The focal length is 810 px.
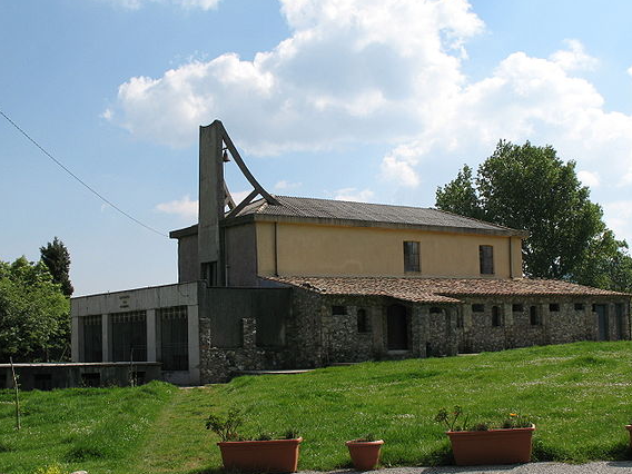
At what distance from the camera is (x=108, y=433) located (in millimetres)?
15106

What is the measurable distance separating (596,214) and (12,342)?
43.8m

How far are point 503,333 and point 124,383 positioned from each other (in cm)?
1819

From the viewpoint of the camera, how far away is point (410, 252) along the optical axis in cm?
4004

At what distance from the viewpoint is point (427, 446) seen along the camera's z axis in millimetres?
11916

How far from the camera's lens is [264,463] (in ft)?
37.3

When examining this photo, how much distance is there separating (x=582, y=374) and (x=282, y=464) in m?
11.4

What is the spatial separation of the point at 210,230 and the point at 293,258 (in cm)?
430

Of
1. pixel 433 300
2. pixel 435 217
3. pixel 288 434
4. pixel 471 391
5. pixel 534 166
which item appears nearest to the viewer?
pixel 288 434

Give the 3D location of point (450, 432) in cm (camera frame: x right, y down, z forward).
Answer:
(187, 273, 1125)

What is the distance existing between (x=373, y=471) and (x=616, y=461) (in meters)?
3.32

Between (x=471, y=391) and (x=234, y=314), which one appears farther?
(x=234, y=314)

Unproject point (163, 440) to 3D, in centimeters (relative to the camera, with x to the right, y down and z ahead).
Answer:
(-289, 384, 1531)

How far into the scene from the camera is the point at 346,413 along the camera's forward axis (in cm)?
1614

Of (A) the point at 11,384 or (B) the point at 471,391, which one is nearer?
(B) the point at 471,391

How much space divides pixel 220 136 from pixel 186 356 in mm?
11167

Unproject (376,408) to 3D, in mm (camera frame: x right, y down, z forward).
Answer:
(1236, 3506, 16453)

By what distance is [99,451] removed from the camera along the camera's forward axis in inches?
521

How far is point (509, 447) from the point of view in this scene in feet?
36.3

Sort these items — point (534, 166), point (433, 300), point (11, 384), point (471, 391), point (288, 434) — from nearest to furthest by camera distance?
point (288, 434)
point (471, 391)
point (11, 384)
point (433, 300)
point (534, 166)

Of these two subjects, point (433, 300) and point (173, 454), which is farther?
point (433, 300)

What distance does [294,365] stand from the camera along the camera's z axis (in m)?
32.8

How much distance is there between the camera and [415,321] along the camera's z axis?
3369 centimetres
